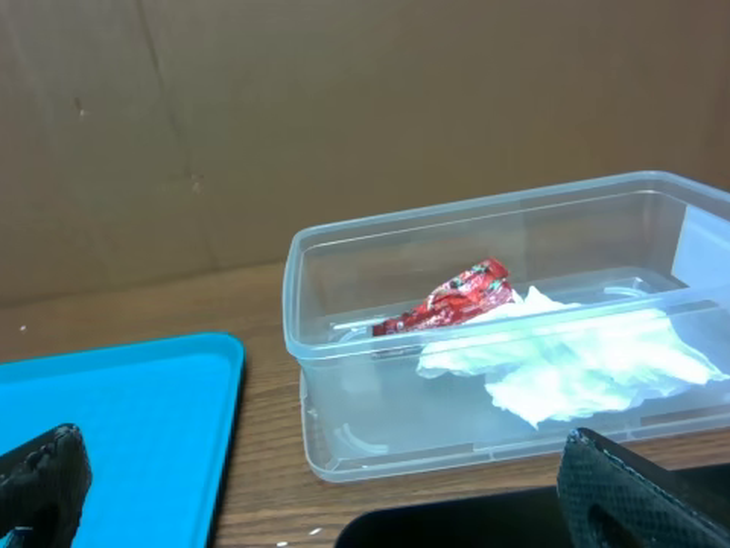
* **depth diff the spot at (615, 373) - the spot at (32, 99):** -206mm
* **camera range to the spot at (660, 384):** 313mm
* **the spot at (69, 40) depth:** 495mm
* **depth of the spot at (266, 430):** 363mm
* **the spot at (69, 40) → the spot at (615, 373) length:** 589mm
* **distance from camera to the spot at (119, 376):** 441mm
